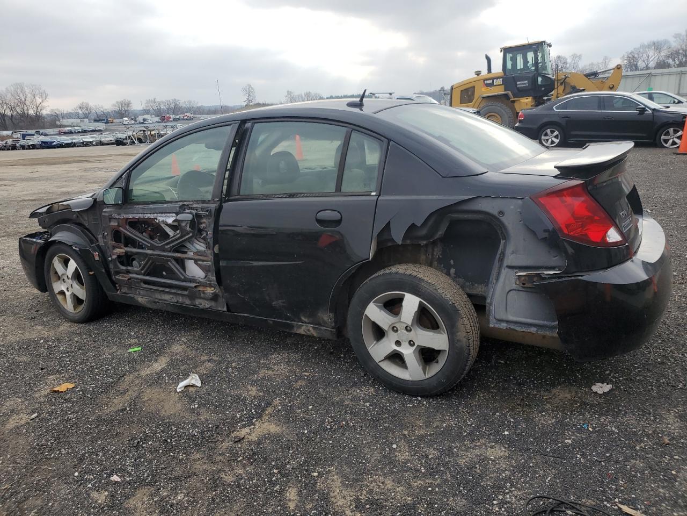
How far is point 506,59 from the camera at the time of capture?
18266 millimetres

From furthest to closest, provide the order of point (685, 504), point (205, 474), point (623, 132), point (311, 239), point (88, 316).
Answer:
1. point (623, 132)
2. point (88, 316)
3. point (311, 239)
4. point (205, 474)
5. point (685, 504)

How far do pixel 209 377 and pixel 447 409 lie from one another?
1.53 m

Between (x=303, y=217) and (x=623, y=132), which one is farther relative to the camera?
(x=623, y=132)

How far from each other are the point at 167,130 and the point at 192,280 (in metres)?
50.6

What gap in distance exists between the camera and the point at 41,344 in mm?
3896

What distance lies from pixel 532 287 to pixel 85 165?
24047 millimetres

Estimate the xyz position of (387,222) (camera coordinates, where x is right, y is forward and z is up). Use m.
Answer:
(0.24, 2.75, 0.19)

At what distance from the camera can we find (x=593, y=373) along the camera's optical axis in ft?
9.64

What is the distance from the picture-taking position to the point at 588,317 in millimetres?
2391

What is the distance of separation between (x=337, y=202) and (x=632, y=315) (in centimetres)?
161

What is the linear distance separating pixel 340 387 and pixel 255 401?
20.1 inches

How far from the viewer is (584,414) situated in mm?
2586

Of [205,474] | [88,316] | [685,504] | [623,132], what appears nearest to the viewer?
[685,504]

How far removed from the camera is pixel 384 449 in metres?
2.46

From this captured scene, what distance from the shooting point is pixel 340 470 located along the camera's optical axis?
235 cm

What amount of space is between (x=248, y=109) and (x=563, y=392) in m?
2.80

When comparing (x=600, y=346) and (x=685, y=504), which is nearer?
(x=685, y=504)

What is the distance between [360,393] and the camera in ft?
9.70

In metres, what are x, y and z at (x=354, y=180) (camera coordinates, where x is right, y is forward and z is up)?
(0.06, 2.92, 0.45)

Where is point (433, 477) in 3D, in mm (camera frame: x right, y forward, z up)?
(403, 2256, -982)

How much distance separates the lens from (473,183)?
2588mm
